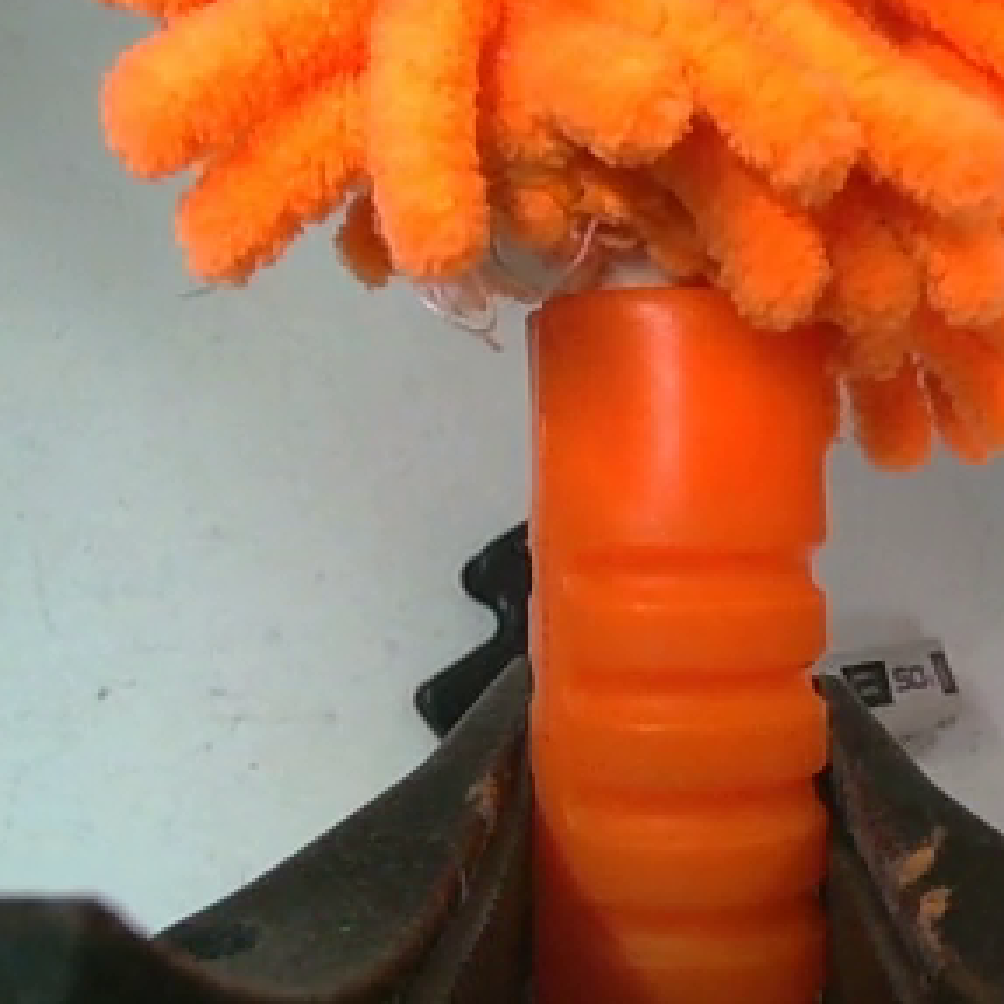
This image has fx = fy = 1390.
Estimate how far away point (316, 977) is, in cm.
6.7
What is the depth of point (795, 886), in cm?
10.5
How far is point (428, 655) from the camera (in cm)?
39.1
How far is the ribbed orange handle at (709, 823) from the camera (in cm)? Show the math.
Physical size ≈ 2.2 cm
Edges: (540, 823), (823, 823)
Apparent size = 823 − 540 = 283 px
Distance from the camera = focal length × physical size ÷ apparent size = 1390 × 2.2 ÷ 283 = 10.8 cm
